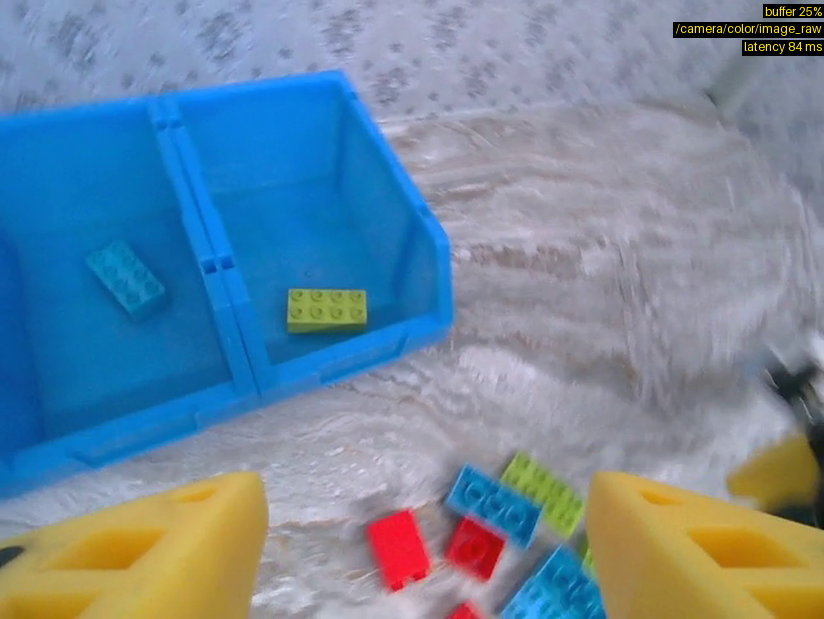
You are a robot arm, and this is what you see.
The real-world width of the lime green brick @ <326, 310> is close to 36 mm.
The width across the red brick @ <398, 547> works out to 33 mm.
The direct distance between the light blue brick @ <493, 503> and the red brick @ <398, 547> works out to 78 mm.
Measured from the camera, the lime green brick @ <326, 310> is 415 mm away.
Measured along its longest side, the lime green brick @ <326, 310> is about 64 mm.
